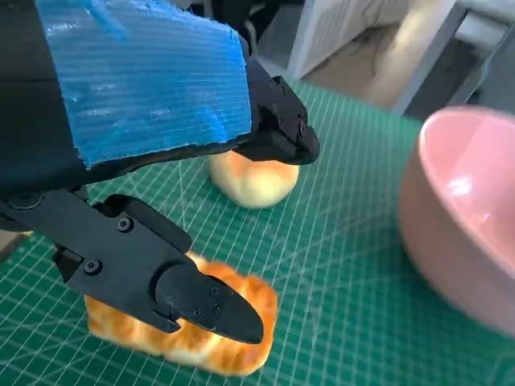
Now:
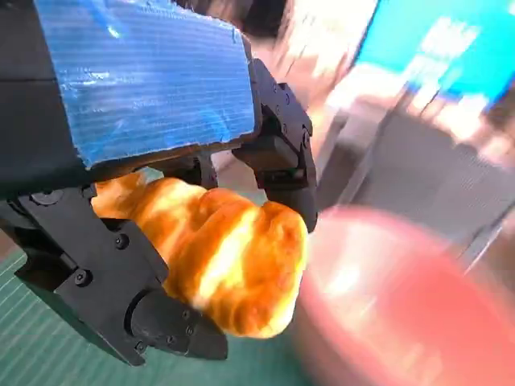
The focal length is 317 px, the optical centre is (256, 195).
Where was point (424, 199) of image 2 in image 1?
out of view
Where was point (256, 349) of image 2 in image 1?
[372, 235]
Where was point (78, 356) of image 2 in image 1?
[208, 218]
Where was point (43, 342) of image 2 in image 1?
[179, 203]
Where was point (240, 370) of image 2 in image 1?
[355, 251]
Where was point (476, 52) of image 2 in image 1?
out of view
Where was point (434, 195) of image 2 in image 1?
out of view
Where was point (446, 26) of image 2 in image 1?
out of view
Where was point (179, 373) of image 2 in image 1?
[297, 245]
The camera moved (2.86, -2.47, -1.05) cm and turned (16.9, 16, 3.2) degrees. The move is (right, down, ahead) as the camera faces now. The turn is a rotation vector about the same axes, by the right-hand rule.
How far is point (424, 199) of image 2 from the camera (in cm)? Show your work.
Same point in image 1: out of view, so can't triangulate
Depth by eye: about 99.7 cm
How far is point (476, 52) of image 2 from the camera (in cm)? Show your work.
Same point in image 1: out of view, so can't triangulate
Depth by eye: about 108.4 cm
